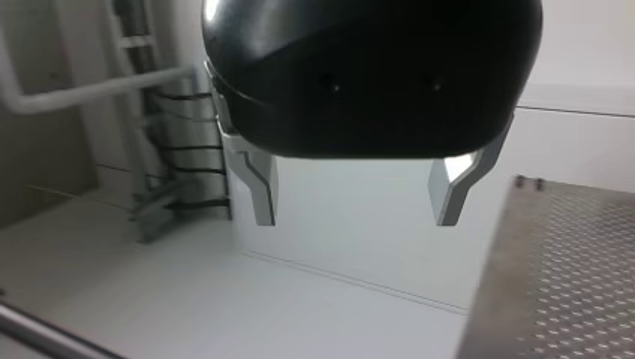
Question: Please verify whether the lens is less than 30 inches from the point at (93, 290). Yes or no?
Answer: No.

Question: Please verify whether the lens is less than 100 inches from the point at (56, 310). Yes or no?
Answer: Yes.

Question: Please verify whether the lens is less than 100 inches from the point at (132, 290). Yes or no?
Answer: Yes.

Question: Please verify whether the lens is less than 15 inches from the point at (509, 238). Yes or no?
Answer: No.

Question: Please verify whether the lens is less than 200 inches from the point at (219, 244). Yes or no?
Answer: Yes.

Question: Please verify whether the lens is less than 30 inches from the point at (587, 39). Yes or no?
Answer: No.

